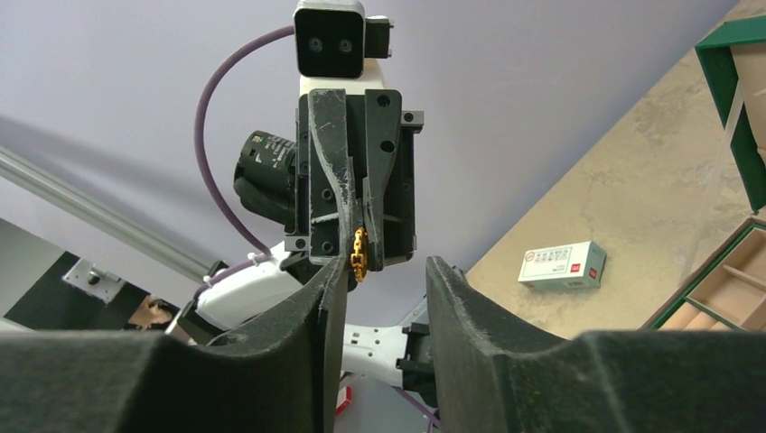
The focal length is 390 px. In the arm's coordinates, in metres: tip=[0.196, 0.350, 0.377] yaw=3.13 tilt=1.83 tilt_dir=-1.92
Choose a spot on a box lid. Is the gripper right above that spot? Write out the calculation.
Box lid: pixel (741, 33)
Where the gripper would land: below the image
Offset right in the image ≈ 0.212 m
Offset up in the image ≈ 0.166 m
Image right, in the arm's axes = (cos(yaw), sin(yaw)) = (cos(3.13), sin(3.13)) = (-1.000, 0.012)
Image up, in the arm's axes = (-sin(yaw), cos(yaw)) = (-0.012, -1.000)
Move = offset right · image right + offset up · image up = 0.212 · (-1.000, 0.012) + 0.166 · (-0.012, -1.000) = (-0.214, -0.163) m
Goal = tip + move = (0.196, 0.350) + (-0.214, -0.163) = (-0.018, 0.187) m
Length of the move = √((-0.214)² + (-0.163)²) = 0.269 m
Lined up (within 0.02 m)? 0.269 ≥ 0.02, so no
